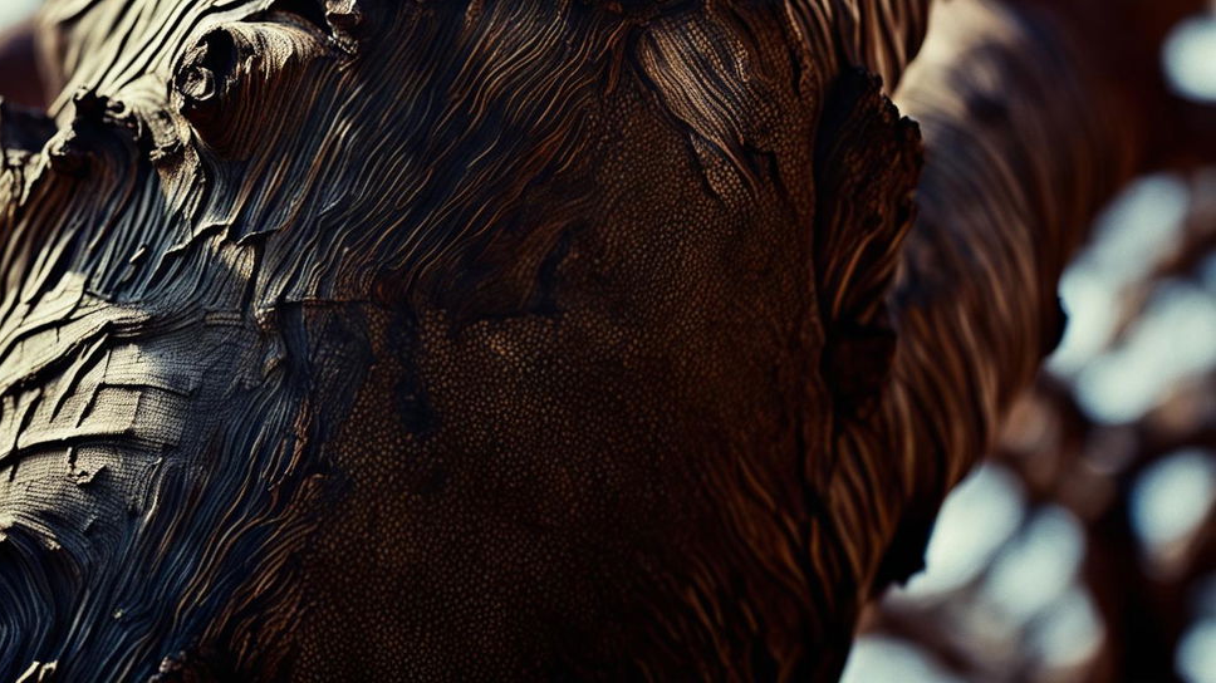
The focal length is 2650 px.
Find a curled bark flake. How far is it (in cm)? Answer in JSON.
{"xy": [862, 230], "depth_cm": 77.7}
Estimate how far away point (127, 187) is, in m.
0.764
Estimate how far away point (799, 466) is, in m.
0.795
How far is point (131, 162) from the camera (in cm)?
76.9
